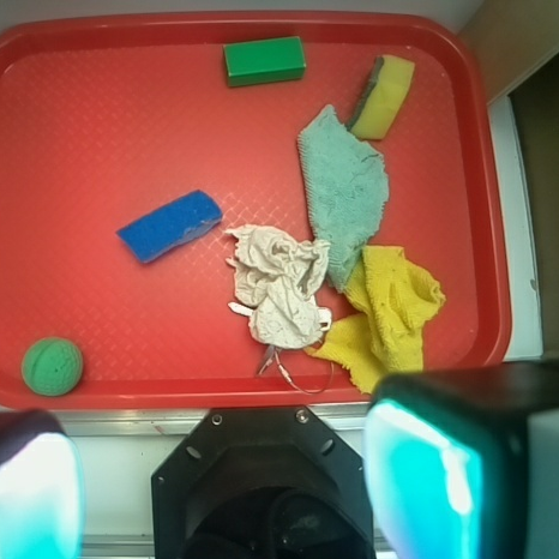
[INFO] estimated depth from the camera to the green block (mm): 295
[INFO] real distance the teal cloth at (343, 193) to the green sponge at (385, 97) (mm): 71
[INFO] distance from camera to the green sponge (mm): 269
